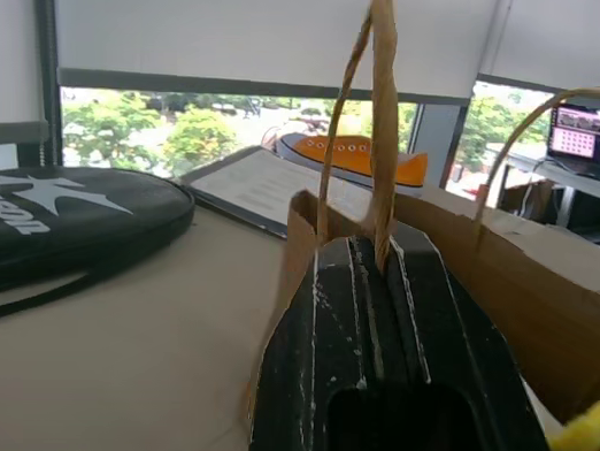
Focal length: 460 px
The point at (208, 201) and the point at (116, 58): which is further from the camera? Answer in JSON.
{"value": "point at (116, 58)"}
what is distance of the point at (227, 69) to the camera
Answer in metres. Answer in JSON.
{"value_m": 0.829}
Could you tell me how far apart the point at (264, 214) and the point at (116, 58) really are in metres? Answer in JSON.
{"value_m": 0.375}
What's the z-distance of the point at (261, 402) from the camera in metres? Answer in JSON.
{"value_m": 0.061}
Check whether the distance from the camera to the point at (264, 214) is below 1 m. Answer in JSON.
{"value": true}
